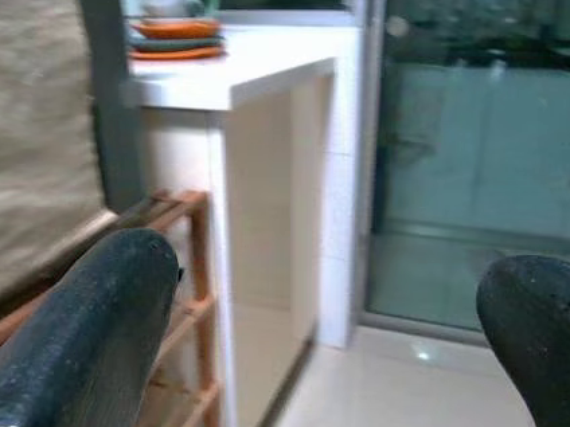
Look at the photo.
**distance from the spot at pixel (362, 39) to the spot at pixel (231, 270)? (in centimeters)**
Around 54.2 cm.

**Distance, the spot at pixel (395, 8) to the spot at pixel (26, 181)? (in centimeters)**
My estimate is 86.7 cm.

**In terms of distance to the camera, which is greater: the spot at pixel (362, 39) or the spot at pixel (222, 204)?**
the spot at pixel (362, 39)

**Distance from camera: which is greater, the spot at pixel (395, 8) or the spot at pixel (226, 124)?**
The spot at pixel (395, 8) is the more distant one.

**I want to know how far the spot at pixel (26, 181) is from the camera. (in centimeters)**
Roughly 49.1 cm from the viewpoint.

**What's the depth of the spot at pixel (296, 187) in this frame? (in centimeters)**
I'd say 100.5 cm.

**How far does the camera sit from the spot at pixel (231, 270)? (in centimeters)**
83.4 cm or so.

**How far from the spot at pixel (222, 204) is the spot at pixel (226, 124)? (in centimeters)**
Close to 11.6 cm.

